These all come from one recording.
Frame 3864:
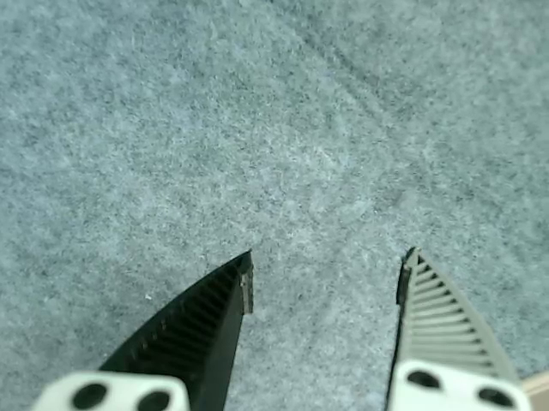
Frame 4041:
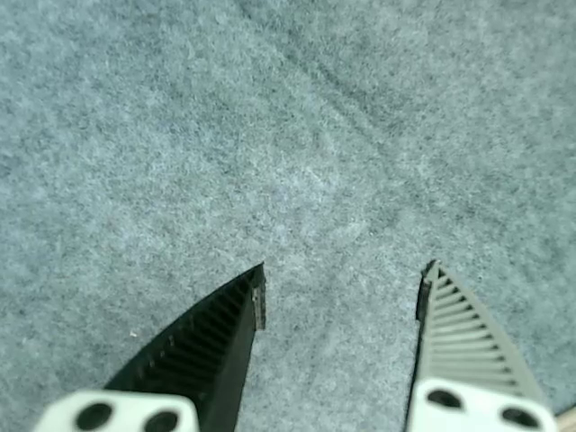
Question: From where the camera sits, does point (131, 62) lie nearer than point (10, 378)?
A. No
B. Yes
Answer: B

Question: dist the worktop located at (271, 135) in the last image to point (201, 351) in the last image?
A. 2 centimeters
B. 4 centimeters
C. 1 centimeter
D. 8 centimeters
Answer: D

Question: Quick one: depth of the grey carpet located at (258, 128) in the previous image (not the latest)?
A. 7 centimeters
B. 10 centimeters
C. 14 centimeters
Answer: C

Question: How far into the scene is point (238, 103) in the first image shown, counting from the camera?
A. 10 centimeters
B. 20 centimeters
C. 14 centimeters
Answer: C

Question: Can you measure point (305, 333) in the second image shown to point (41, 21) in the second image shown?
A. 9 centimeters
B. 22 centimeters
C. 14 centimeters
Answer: C

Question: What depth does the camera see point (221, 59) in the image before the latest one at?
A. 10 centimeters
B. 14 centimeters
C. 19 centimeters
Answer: B

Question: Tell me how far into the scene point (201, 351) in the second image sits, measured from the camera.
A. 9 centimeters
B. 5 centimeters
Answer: A

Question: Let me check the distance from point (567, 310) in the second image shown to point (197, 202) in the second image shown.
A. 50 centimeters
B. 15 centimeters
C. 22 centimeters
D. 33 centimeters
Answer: B

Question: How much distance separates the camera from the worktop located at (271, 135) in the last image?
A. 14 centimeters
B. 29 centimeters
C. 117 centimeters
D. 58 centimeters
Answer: A

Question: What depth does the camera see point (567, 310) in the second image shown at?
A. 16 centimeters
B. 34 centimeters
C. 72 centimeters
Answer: A

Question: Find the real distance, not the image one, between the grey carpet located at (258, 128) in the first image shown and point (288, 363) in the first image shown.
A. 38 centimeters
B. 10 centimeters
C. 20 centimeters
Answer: B

